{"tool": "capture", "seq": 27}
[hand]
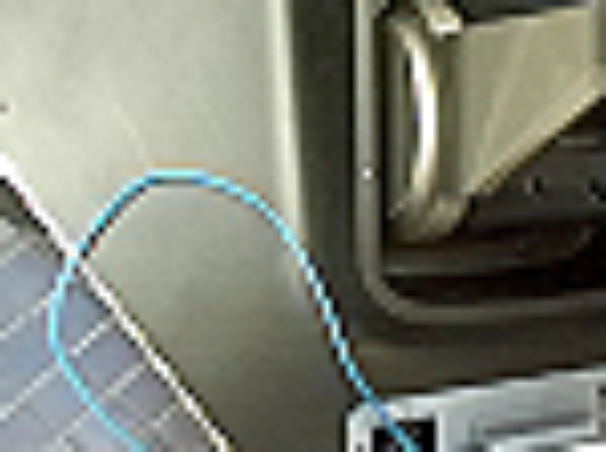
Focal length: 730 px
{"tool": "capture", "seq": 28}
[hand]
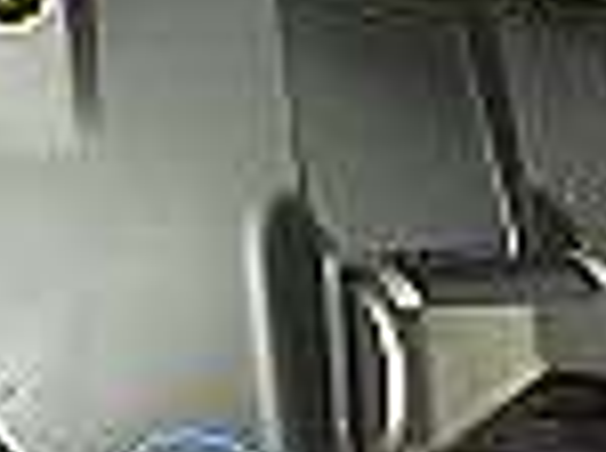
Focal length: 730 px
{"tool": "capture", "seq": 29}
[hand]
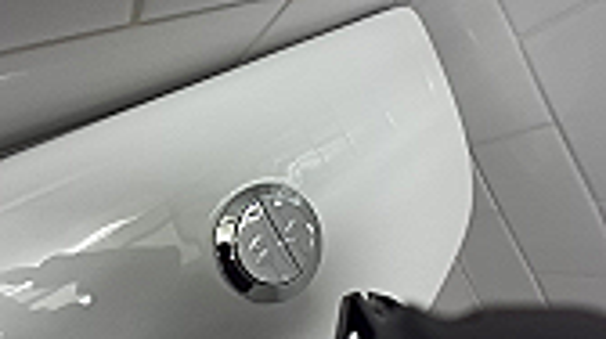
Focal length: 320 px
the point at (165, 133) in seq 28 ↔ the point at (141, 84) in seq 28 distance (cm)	3.6
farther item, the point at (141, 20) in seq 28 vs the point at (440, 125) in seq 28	point at (440, 125) in seq 28
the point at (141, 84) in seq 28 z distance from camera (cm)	50.7
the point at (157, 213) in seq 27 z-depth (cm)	37.3
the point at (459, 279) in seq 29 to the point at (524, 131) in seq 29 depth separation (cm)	13.1
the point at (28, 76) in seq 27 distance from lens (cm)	36.2
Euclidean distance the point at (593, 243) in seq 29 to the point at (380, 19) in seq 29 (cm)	28.4
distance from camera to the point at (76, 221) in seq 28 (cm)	47.5
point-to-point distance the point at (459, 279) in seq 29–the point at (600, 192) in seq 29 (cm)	20.2
